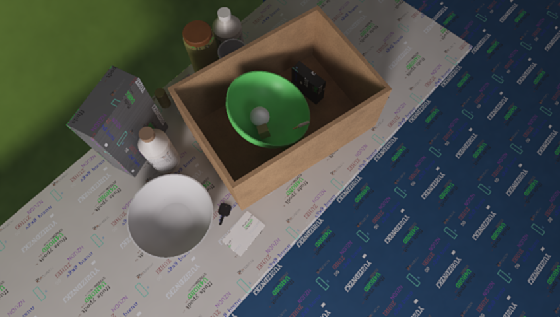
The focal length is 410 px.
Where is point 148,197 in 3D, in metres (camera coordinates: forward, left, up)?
(0.916, 0.292, -0.088)

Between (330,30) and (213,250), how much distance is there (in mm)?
547

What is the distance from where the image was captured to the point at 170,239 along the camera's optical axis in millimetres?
898

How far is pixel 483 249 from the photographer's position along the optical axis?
5.805ft

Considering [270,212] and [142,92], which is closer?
[142,92]

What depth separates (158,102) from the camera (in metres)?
0.997

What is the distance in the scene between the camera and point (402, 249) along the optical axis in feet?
5.824

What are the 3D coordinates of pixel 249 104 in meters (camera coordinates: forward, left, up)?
(0.923, 0.067, 0.121)

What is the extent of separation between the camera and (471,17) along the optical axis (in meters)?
2.220

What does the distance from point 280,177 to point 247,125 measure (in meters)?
0.135

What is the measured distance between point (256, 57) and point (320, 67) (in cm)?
20.1

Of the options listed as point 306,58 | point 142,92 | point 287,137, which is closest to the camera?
point 142,92

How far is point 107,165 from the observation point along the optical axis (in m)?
0.969

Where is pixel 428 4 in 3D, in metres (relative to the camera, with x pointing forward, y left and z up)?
(2.255, -0.812, 0.841)

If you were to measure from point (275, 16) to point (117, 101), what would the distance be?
0.531 meters

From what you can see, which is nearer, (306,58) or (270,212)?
(270,212)

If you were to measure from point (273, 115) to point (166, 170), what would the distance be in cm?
27.8

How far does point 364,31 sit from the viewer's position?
1.099 metres

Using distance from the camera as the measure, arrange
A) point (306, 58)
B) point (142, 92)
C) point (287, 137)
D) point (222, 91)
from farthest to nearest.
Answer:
point (306, 58) > point (222, 91) > point (287, 137) > point (142, 92)

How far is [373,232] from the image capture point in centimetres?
180.4

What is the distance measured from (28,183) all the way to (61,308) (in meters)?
0.656

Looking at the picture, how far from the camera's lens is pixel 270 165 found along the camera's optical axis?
2.573 feet

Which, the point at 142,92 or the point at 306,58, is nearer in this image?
the point at 142,92
